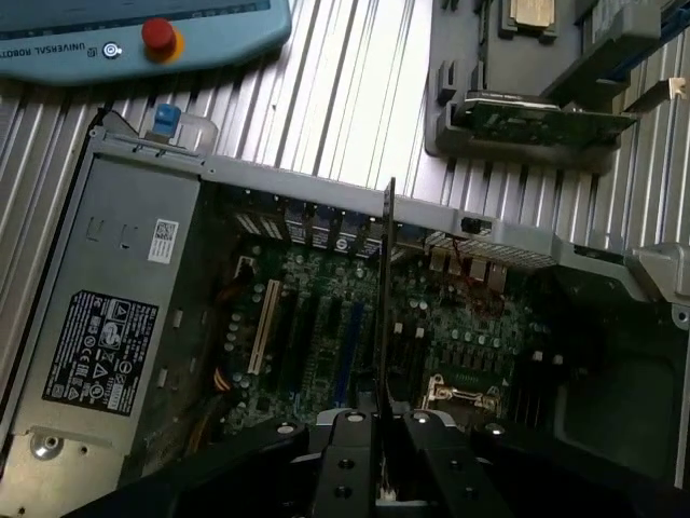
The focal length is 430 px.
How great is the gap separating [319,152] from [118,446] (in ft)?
1.02

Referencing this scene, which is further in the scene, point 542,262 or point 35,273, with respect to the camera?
point 35,273

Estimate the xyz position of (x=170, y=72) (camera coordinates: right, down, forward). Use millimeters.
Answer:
(-168, -185, 407)

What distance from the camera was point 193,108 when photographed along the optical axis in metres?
0.43

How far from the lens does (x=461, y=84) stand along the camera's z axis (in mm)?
447

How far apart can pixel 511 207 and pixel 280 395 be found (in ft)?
0.99

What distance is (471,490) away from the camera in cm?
7.7

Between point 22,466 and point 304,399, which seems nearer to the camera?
point 22,466

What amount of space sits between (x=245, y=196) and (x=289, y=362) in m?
0.17

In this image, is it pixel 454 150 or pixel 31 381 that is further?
pixel 454 150

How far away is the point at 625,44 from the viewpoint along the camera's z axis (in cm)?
33.2

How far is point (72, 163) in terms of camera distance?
0.41 m

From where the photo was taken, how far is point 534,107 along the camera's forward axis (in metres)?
0.37

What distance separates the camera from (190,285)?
28.3 cm

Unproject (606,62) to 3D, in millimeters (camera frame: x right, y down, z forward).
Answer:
(226, -173, 361)

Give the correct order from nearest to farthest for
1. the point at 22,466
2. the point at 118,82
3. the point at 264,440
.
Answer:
the point at 264,440, the point at 22,466, the point at 118,82

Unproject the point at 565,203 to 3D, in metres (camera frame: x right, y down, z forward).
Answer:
(0.237, -0.065, 0.452)

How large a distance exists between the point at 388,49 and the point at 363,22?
4.1 cm

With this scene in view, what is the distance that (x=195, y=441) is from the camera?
0.987 ft

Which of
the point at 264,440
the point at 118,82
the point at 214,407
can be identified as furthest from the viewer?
the point at 118,82

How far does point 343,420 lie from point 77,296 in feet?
0.67

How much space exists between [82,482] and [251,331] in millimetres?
179

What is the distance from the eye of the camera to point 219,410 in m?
0.31
